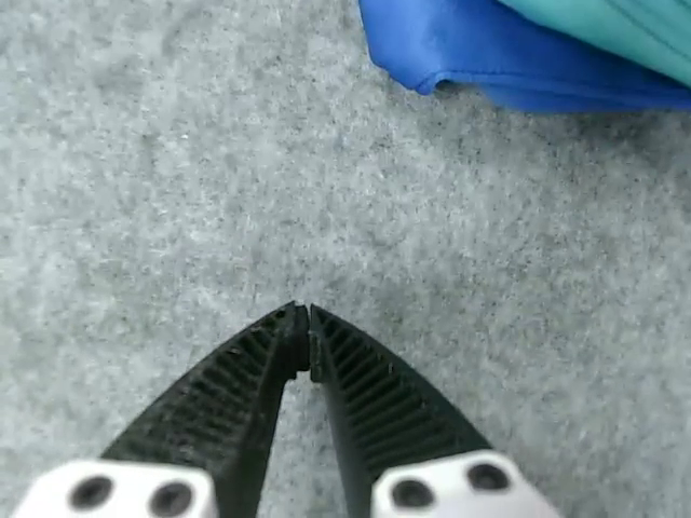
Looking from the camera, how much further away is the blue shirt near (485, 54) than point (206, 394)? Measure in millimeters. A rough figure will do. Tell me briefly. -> About 22 mm further away.
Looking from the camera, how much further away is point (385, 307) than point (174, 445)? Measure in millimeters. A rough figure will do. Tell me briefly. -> About 55 mm further away.
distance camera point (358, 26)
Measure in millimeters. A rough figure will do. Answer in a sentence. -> That's 141 mm.
